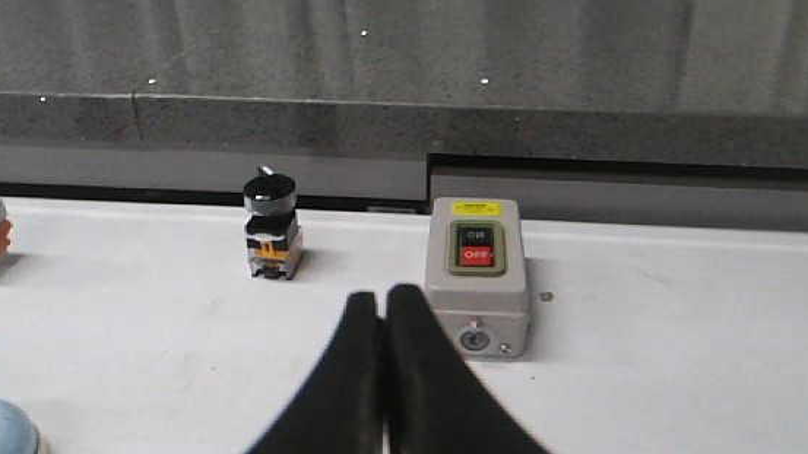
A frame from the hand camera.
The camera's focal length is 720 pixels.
Prompt: In the real world, how wide is the grey control box?
Response: about 5.7 centimetres

Prompt: Out of the grey control box and the black-knobbed selector switch, which one is the farther away?
Response: the black-knobbed selector switch

Prompt: What is the direct line distance between the grey control box at (478, 292) and the black-knobbed selector switch at (273, 227)?
Response: about 14.7 centimetres

